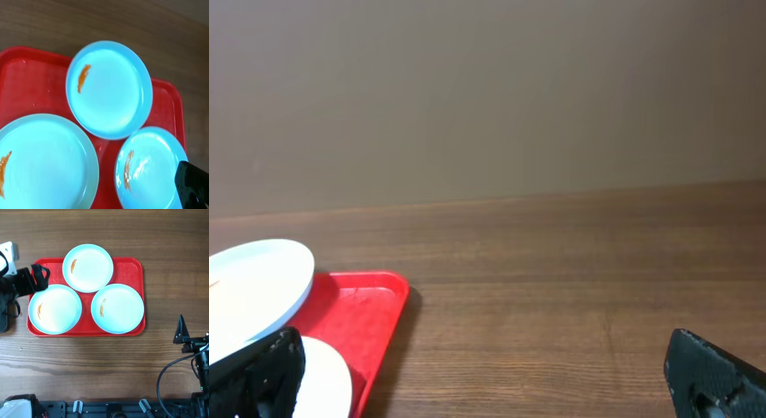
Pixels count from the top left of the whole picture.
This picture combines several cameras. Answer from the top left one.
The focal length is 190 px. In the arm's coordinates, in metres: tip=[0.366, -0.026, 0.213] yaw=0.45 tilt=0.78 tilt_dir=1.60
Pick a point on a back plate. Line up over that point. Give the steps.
Back plate: at (109, 88)
Spot straight below the gripper: (28, 157)
Gap right in the image ≈ 0.143 m
Gap up in the image ≈ 0.130 m
Image right, in the arm's axes = (cos(yaw), sin(yaw)) = (cos(0.45), sin(0.45)) = (0.900, 0.435)
Image up, in the arm's axes = (-sin(yaw), cos(yaw)) = (-0.435, 0.900)
Move = gap right × image right + gap up × image up = 0.143 × (0.900, 0.435) + 0.130 × (-0.435, 0.900) = (0.072, 0.179) m
Goal = tip + move = (0.366, -0.026) + (0.072, 0.179) = (0.438, 0.153) m
Distance to move = √(0.072² + 0.179²) = 0.193 m
Lined up already (within 0.02 m)? 0.193 ≥ 0.02, so no
